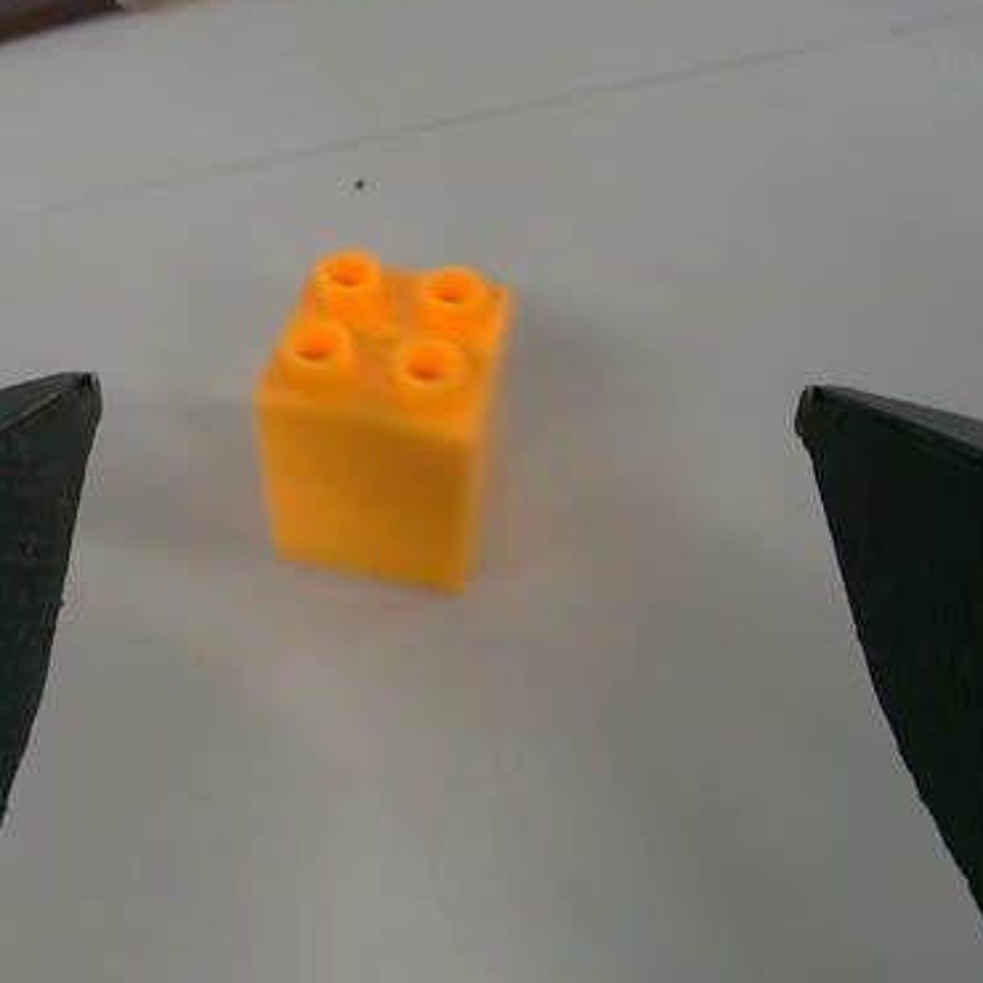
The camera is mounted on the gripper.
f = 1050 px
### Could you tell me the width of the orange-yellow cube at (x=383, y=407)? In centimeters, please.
About 3.2 centimeters

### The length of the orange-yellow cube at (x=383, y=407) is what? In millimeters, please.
About 44 millimeters

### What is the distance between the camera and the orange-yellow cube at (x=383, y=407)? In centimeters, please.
About 13.8 centimeters

